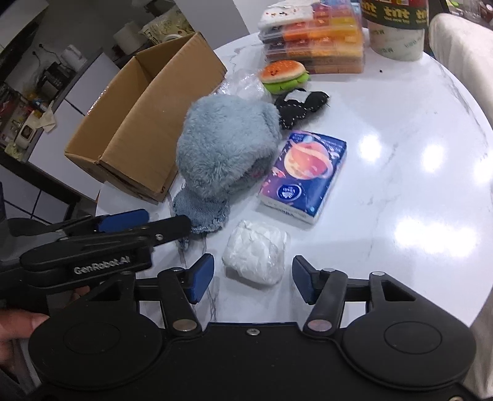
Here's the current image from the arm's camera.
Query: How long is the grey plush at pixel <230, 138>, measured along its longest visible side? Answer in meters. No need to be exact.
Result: 0.12 meters
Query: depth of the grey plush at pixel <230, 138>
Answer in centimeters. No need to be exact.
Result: 16 centimeters
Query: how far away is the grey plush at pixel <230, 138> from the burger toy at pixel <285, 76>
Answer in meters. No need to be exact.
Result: 0.12 meters
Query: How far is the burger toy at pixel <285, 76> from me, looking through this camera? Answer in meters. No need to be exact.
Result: 0.22 meters
